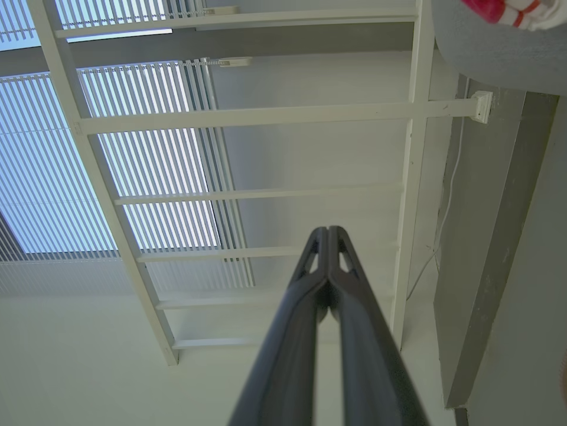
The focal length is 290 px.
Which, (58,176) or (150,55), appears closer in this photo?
(150,55)

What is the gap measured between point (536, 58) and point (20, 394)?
5.616 ft

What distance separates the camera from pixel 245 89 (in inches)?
35.37

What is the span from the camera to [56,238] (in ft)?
3.899

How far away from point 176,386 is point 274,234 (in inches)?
25.65

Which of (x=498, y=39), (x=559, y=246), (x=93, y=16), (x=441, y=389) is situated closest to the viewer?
(x=498, y=39)

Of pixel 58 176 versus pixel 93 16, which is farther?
pixel 58 176

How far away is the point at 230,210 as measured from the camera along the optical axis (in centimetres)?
99.0

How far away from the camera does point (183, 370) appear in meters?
1.107

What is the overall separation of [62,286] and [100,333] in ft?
0.928

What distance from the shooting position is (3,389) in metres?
1.156

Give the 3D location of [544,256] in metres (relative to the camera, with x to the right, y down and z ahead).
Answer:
(0.557, 0.094, 0.546)

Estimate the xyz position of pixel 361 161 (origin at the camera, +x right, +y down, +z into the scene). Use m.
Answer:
(0.269, -0.175, 0.975)

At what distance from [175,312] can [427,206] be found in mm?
1016

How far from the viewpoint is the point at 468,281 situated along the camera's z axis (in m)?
0.746

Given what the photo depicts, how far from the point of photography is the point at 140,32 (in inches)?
28.94

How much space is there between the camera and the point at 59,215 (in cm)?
113.6

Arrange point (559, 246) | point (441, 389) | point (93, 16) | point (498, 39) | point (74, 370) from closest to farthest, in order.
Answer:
point (498, 39), point (559, 246), point (93, 16), point (441, 389), point (74, 370)

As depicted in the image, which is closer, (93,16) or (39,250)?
(93,16)

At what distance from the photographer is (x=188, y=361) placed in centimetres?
111.5

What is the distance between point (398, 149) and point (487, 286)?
1.631ft

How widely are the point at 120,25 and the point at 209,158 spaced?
1.209ft

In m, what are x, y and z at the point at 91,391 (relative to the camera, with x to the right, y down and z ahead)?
(-0.700, 0.656, 1.117)
